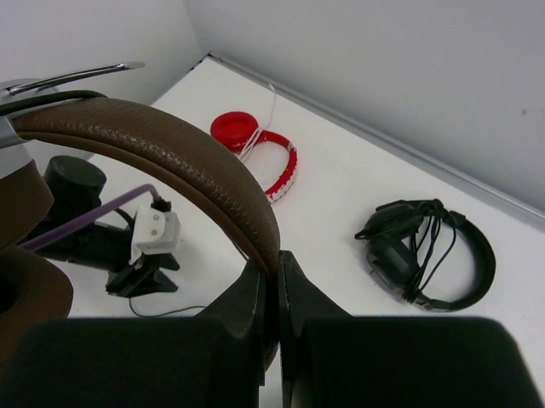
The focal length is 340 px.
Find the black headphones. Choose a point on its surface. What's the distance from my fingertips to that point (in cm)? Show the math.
Where the fingertips would meet: pixel (272, 256), depth ≈ 14.9 cm
Black headphones: pixel (396, 220), depth ≈ 49.2 cm
Ahead = object depth - fingertip depth = 49.2 - 14.9 = 34.3 cm
Right of the fingertips ≈ 17.6 cm
Down from the fingertips ≈ -0.3 cm
Distance = √(ahead² + right² + down²) = √(34.3² + 17.6² + (-0.3)²) = 38.6 cm
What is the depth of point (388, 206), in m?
0.524
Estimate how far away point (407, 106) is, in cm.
60.1
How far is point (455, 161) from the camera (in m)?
0.619
